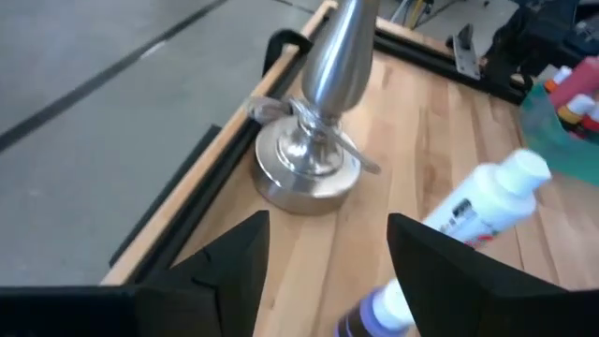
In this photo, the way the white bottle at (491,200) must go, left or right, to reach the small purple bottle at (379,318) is left.
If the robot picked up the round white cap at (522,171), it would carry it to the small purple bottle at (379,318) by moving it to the left in the frame.
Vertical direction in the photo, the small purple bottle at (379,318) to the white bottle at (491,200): up.
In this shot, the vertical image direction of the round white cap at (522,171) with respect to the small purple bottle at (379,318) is up.
